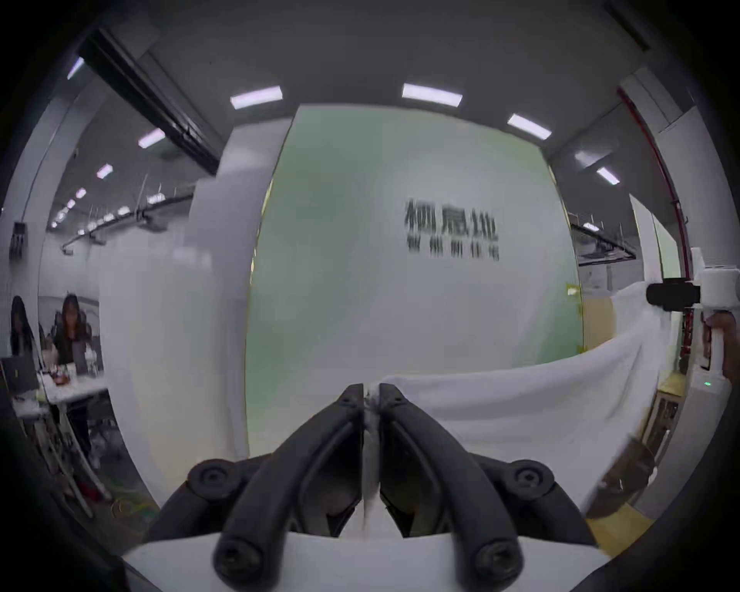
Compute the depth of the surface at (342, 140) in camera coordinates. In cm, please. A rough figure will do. Around 63 centimeters.
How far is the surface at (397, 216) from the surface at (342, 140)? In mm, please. Estimated: 361 millimeters.
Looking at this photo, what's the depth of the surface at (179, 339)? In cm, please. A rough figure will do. It's about 34 centimeters away.
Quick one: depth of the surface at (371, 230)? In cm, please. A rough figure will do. Around 59 centimeters.
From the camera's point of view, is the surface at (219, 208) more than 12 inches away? Yes
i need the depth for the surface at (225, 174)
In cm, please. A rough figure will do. The surface at (225, 174) sits about 71 centimeters away.
